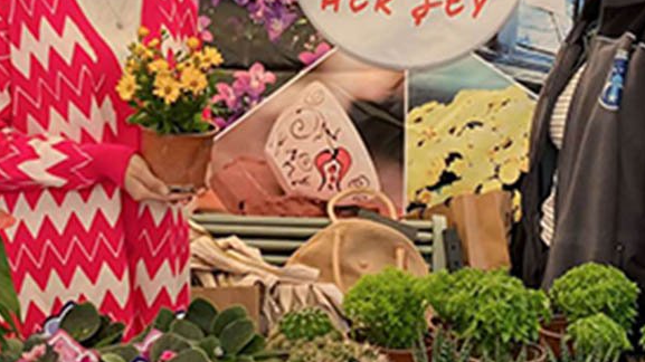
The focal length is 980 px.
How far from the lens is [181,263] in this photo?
7.22 feet

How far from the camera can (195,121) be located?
5.94 feet

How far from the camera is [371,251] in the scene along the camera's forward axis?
3.15m

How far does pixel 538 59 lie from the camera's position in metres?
3.29

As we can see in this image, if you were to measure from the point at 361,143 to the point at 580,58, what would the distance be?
0.78 metres

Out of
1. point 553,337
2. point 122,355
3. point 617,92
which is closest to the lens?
point 122,355

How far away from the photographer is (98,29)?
2.08 m

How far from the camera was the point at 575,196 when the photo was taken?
10.1ft

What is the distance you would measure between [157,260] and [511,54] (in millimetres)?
1636

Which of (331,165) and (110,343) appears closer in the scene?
(110,343)

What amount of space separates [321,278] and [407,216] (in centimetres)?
40

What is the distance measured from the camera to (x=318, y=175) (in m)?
3.31

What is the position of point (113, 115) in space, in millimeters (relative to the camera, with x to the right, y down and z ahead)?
(-442, -139, 2099)

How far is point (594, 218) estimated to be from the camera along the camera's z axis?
305 centimetres

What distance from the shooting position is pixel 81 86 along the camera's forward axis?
6.71ft

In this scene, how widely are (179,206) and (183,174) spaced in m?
0.38

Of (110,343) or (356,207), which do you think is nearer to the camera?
(110,343)

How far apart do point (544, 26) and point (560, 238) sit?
727 mm

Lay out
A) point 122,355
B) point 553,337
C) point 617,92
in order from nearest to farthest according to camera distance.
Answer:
1. point 122,355
2. point 553,337
3. point 617,92

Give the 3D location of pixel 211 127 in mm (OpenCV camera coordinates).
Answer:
(-209, -101, 1867)

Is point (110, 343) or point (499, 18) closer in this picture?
point (110, 343)

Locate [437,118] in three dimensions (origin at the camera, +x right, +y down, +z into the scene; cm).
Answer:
(39, -21, 329)

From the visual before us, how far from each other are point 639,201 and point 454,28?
0.85 meters
